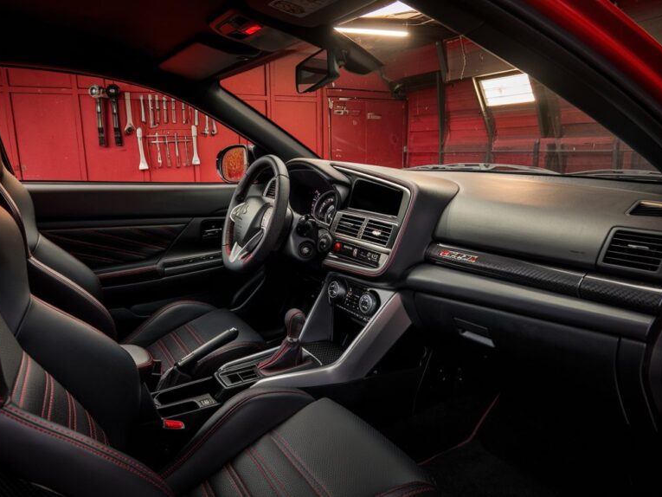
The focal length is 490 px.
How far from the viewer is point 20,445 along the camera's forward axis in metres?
0.61

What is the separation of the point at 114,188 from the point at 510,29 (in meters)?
2.20

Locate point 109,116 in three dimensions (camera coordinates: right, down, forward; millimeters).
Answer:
(-2703, -1609, 5854)

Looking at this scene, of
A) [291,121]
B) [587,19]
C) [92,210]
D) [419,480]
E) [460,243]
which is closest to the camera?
[587,19]

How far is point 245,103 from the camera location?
2.27 m

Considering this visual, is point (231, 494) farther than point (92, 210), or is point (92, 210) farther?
point (92, 210)

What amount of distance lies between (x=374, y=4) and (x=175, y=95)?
1104 millimetres

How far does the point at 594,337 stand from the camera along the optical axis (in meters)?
1.29

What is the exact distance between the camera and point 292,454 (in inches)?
46.7

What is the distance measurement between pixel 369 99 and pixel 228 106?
6.86 metres

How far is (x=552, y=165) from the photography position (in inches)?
278

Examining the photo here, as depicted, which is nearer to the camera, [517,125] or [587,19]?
[587,19]

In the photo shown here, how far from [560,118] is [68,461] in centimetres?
766

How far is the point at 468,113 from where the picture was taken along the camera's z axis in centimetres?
837

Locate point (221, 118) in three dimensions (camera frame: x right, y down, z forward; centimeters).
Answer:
(-50, -59, 222)

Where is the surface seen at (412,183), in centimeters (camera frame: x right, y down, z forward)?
(28, -22, 170)

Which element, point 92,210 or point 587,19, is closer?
point 587,19

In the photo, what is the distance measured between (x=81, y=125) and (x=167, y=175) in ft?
3.82

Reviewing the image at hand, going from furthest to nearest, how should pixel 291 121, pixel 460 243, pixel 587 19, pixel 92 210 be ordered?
pixel 291 121
pixel 92 210
pixel 460 243
pixel 587 19

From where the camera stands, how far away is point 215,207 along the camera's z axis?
2.67 meters

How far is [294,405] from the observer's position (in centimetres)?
133

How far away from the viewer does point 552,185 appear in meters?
1.68

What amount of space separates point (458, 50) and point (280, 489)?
7.91m
